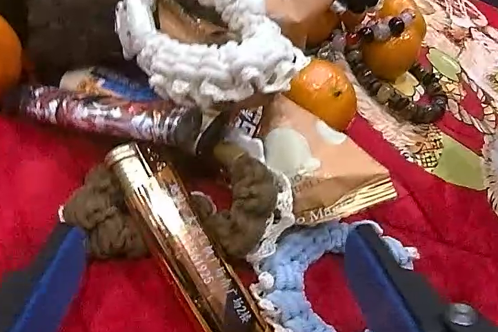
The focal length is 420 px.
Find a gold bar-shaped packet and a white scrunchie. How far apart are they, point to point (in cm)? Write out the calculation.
Gold bar-shaped packet: pixel (225, 310), depth ≈ 11.8 cm
White scrunchie: pixel (202, 76), depth ≈ 12.9 cm
Difference across the image ≈ 7.1 cm
Depth difference = 12.9 − 11.8 = 1.1 cm
Distance = √(difference across the image² + depth difference²) = √(7.1² + 1.1²) = 7.2 cm
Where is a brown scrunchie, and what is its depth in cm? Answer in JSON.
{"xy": [98, 210], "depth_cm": 12.8}
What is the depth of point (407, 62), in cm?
23.4
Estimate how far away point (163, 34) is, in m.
0.15
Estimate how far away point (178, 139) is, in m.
0.13
